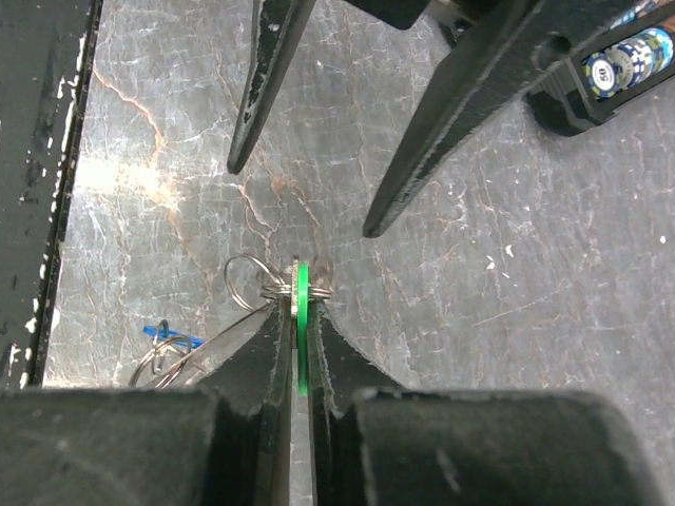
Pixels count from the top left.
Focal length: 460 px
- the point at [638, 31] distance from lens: 42.6 cm.
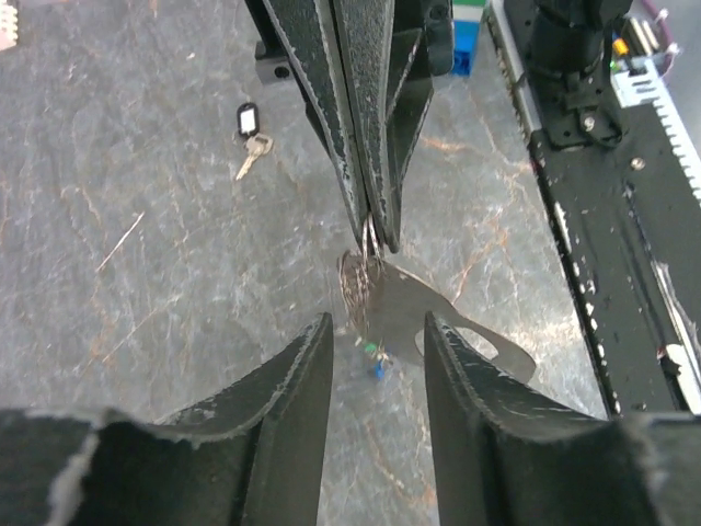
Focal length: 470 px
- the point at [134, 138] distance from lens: 51.3 cm.
